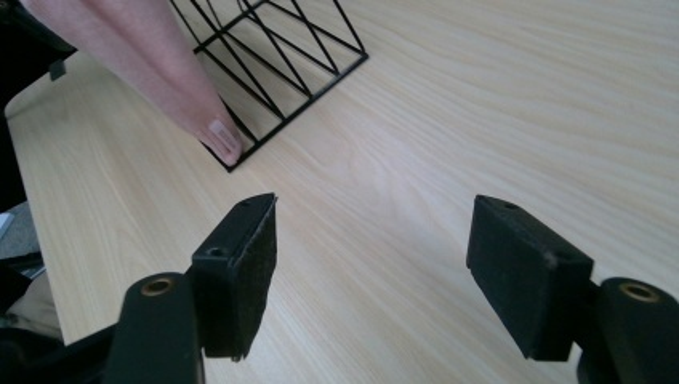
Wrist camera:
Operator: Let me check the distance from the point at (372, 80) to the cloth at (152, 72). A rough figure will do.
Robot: 7 inches.
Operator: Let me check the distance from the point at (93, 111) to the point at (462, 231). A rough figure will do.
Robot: 17 inches.
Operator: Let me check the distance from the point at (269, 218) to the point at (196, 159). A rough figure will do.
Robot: 10 inches.
